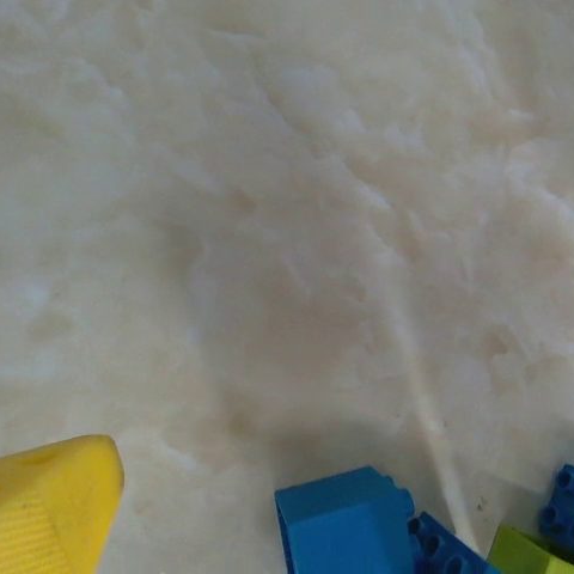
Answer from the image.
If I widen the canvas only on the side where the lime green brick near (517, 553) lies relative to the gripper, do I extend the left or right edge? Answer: Right
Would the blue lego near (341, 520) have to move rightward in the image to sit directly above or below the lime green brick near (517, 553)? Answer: Yes
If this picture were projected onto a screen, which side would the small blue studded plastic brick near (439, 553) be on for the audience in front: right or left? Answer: Right
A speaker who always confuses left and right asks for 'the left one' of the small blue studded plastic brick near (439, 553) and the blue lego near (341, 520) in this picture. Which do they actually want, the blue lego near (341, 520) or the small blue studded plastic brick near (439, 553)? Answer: The small blue studded plastic brick
